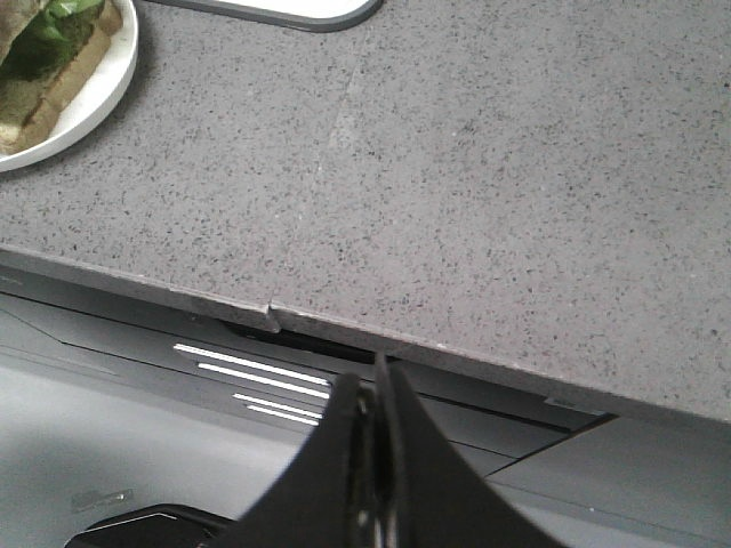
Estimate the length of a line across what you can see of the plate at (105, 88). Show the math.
True span ≈ 11.6 cm
Opposite edges: (32, 164), (137, 21)
Span in the image = sqrt((137 - 32)^2 + (164 - 21)^2) = 177 px
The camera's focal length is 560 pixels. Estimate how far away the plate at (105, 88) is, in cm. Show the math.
Depth = focal length * true span / span in the image = 560 * 11.6 / 177 = 36.7 cm
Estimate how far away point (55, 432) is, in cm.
115.3
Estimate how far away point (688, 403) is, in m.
0.277
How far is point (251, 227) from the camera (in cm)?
32.9
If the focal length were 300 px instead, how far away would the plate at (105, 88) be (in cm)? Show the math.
Depth = focal length * true span / span in the image = 300 * 11.6 / 177 = 19.7 cm
